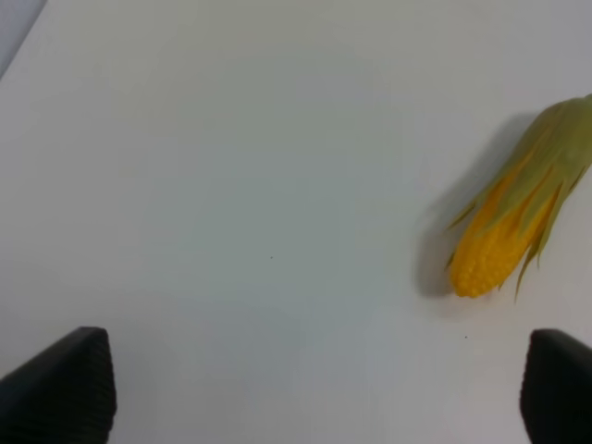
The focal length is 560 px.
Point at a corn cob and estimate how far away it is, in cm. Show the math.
Location: (513, 217)
Endpoints: (496, 176), (557, 216)
Apparent size = √((557 − 496)² + (216 − 176)²) = 73 px
Real size ≈ 4.3 cm
Distance = focal length × real size / apparent size = 560 × 4.3 / 73 = 33.0 cm
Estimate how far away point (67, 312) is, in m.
0.363
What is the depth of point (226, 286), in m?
0.372
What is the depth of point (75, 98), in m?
0.433
